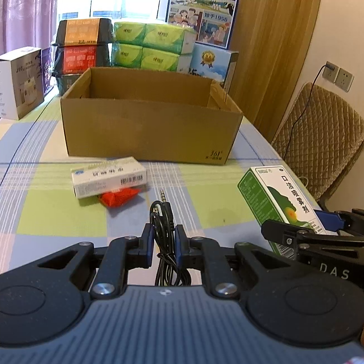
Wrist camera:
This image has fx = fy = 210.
Am I right that the cardboard box located at column 150, row 129 is closer to the camera than the point at column 101, row 230, or not?
=> no
The point at column 202, row 179 and the cardboard box located at column 150, row 129: distance? Tell me briefly.
=> Roughly 14.0 centimetres.
Depth to the point at column 215, row 7, please. Tell me briefly.
=> 49.2 centimetres, roughly.
